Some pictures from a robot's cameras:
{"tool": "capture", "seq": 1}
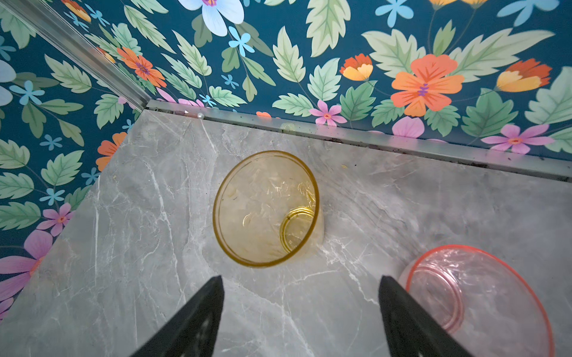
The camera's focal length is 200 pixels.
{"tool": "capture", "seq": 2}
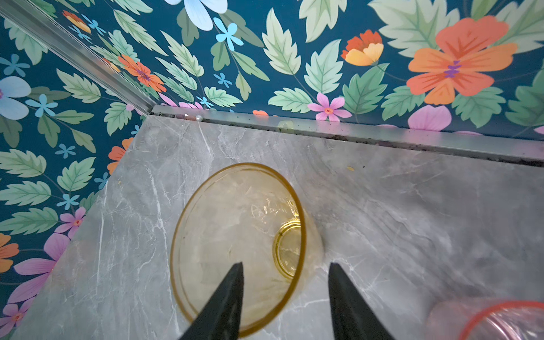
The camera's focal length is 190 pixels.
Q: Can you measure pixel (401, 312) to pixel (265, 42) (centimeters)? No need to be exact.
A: Around 29 centimeters, point to point.
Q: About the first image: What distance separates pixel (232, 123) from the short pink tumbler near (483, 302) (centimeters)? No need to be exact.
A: Close to 44 centimeters.
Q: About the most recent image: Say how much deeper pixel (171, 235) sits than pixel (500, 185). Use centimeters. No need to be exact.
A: 11 centimeters more distance.
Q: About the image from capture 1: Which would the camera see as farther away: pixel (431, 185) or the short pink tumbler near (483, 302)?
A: It's pixel (431, 185).
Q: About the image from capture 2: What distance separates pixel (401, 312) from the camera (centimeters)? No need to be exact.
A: 17 centimeters from the camera.
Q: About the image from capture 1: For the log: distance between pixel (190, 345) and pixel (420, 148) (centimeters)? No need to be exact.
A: Roughly 33 centimeters.
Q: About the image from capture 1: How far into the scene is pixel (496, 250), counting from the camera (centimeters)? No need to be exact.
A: Pixel (496, 250) sits about 22 centimeters away.
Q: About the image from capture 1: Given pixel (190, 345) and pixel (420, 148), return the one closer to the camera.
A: Closer: pixel (190, 345)
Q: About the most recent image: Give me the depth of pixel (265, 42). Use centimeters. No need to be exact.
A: Estimated at 22 centimeters.
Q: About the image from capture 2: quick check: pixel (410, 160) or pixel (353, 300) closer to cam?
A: Pixel (353, 300) is nearer.
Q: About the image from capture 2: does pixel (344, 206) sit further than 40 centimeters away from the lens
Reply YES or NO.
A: NO
